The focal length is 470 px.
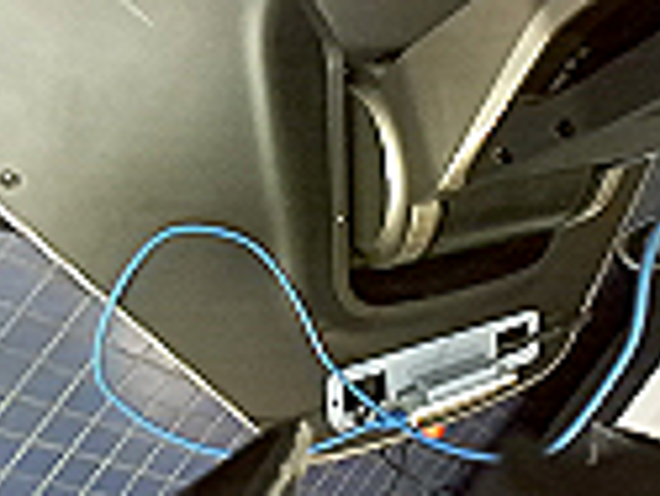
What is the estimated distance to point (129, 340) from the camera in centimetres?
63.9

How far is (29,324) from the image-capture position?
0.584 meters

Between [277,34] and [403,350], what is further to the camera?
[403,350]

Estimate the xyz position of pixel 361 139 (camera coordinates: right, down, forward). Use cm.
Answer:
(1.9, -6.3, 27.8)

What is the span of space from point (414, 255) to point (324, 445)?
0.166m

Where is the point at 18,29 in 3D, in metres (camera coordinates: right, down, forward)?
(-0.157, -0.111, 0.251)

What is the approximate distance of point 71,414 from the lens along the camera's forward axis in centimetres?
63.8

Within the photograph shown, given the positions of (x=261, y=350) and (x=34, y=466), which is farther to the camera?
(x=34, y=466)

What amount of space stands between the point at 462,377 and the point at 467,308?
2.35 inches

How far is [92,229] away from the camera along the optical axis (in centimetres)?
27.9

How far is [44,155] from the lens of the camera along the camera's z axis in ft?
0.868

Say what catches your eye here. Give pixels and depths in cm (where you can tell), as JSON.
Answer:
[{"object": "looping blue cable", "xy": [187, 229]}, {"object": "tiled floor", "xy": [2, 356], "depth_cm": 58.3}]

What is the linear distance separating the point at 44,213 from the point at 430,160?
0.212 metres

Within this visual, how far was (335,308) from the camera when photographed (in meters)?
0.345

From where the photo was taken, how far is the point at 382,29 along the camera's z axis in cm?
35.2

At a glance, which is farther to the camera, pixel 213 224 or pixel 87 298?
pixel 87 298

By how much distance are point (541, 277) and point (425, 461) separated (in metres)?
0.634

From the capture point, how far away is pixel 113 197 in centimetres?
28.0
